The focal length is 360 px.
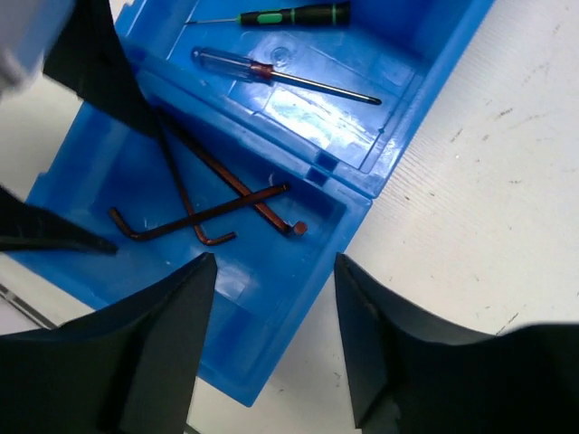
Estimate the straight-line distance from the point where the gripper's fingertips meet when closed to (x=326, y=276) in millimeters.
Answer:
64

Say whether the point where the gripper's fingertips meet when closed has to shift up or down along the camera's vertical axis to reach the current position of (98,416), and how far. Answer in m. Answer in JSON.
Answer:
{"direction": "down", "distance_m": 0.019}

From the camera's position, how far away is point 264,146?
20.8 centimetres

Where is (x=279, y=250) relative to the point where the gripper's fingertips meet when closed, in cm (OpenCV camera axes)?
(-0.3, 0.9, 17.1)

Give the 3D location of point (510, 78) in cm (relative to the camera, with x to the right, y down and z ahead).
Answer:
(18.4, -12.1, 29.2)

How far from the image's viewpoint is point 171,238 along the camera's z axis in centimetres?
33.0

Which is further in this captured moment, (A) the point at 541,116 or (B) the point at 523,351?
(A) the point at 541,116

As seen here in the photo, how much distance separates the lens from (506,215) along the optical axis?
0.299 metres

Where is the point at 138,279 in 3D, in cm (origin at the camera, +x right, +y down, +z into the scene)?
(-12.2, 4.6, 28.5)

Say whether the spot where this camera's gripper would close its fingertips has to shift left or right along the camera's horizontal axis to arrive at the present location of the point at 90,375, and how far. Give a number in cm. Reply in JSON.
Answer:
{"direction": "left", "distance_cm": 2.6}

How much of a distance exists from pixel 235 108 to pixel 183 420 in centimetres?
16.4

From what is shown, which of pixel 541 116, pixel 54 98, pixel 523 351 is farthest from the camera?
pixel 54 98

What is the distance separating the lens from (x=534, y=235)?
0.298 m

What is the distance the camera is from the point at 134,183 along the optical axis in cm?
33.1

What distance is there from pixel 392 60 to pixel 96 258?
0.953 ft

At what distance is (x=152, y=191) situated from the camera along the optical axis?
0.330 m

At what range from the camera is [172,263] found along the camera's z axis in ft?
1.086

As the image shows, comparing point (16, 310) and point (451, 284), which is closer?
point (451, 284)

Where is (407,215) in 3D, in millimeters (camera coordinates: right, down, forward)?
(103, -6, 308)

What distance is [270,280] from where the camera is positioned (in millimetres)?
321

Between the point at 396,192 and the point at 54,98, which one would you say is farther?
the point at 54,98

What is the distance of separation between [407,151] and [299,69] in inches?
4.67

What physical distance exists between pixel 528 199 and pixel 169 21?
13.59 inches

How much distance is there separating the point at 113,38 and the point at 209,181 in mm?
156

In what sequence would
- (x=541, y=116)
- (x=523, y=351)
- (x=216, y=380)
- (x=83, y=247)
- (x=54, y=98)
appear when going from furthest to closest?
(x=54, y=98), (x=541, y=116), (x=216, y=380), (x=83, y=247), (x=523, y=351)

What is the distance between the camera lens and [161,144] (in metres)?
0.322

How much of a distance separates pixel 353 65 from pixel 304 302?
21.1 cm
